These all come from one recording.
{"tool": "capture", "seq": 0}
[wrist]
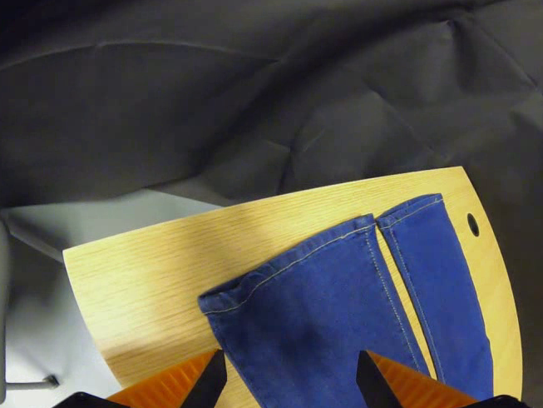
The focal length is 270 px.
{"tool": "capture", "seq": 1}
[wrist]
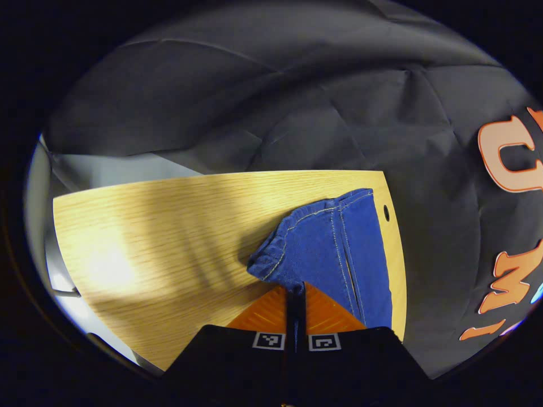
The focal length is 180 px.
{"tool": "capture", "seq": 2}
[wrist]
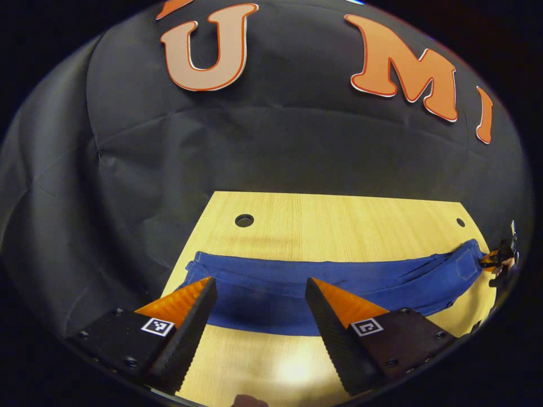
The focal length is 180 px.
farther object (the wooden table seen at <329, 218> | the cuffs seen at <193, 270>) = the wooden table
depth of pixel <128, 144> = 16.3 inches
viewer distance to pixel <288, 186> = 23.9 inches
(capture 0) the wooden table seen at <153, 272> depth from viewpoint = 6.3 inches
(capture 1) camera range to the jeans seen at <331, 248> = 8.1 inches
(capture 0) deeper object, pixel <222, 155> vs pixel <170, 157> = pixel <222, 155>
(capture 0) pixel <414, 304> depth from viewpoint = 10.0 inches
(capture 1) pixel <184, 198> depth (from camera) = 4.6 inches
